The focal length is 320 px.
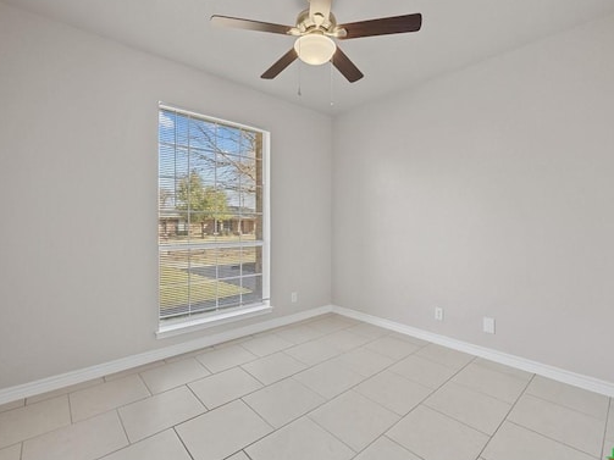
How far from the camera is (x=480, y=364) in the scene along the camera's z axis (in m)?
2.79

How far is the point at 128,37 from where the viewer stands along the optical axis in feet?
8.69

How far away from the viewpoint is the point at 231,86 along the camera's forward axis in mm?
3429

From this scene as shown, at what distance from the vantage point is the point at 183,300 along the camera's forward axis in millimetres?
3223

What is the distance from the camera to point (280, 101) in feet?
12.6

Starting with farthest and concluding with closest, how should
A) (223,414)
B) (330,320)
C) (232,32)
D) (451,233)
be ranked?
(330,320)
(451,233)
(232,32)
(223,414)

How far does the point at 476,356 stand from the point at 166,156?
3441mm

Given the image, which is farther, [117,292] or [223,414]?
[117,292]

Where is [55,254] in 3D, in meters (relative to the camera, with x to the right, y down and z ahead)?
(-1.87, 0.18, 2.50)

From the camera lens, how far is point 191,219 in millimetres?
3273

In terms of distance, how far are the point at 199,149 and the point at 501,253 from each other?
9.96 ft

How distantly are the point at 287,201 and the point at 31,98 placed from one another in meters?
2.42

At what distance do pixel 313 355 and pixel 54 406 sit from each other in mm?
1918

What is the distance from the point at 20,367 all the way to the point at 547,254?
4027 mm

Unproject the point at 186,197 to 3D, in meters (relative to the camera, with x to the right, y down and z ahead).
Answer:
(-1.19, -0.33, 3.23)

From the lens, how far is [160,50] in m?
2.84

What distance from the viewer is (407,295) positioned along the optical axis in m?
3.54

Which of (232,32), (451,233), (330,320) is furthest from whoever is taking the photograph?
(330,320)

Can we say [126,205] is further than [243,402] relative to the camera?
Yes

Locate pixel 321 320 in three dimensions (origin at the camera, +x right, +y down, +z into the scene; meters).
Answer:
(0.20, 1.14, 4.10)

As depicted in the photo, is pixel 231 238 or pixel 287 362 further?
pixel 231 238

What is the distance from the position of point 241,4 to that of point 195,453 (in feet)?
9.25

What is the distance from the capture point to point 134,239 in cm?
287
